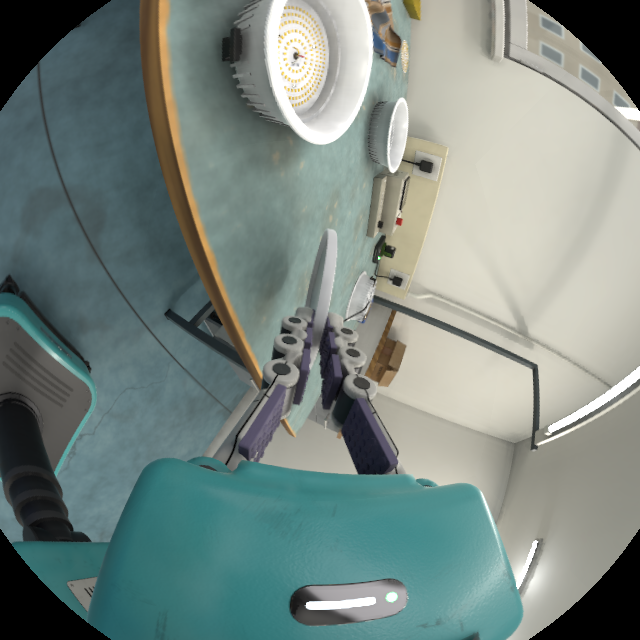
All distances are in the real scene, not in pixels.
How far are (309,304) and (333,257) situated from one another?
0.419 feet

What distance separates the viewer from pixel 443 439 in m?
1.594

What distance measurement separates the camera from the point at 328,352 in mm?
121

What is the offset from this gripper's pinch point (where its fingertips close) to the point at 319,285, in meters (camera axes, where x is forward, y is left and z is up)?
(0.069, -0.002, 0.043)

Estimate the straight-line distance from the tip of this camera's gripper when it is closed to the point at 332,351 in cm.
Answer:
3.2

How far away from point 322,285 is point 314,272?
0.403 ft

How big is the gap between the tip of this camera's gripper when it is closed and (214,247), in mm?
100

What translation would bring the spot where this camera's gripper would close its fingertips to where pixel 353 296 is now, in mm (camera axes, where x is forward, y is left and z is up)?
(487, -96, 76)

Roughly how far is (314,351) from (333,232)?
0.298 ft

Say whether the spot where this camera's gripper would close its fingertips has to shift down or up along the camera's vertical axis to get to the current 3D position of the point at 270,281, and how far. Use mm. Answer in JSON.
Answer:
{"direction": "up", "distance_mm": 52}

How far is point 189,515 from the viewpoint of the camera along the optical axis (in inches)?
0.94

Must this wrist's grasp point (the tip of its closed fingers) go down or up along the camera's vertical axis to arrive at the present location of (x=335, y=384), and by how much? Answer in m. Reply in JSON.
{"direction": "down", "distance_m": 0.018}

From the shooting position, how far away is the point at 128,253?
0.617 meters

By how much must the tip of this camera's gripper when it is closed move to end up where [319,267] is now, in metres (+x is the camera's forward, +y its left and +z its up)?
(0.100, -0.002, 0.068)

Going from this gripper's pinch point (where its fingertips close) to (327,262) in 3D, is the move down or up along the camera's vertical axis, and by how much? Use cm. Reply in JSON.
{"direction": "up", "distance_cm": 4.8}

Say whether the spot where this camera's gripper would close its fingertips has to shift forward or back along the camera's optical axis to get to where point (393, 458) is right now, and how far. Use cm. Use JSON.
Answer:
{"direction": "back", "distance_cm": 8.8}

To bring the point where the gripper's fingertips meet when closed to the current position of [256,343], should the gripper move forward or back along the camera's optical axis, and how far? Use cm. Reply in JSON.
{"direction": "forward", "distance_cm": 11.5}

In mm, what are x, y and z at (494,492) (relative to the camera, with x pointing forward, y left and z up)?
(1194, -1538, -1521)

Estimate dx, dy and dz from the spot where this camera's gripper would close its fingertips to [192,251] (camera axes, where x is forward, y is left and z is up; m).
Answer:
(0.006, 0.097, 0.064)

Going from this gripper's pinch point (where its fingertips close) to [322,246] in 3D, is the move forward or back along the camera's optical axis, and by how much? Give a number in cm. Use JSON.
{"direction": "forward", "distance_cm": 8.1}
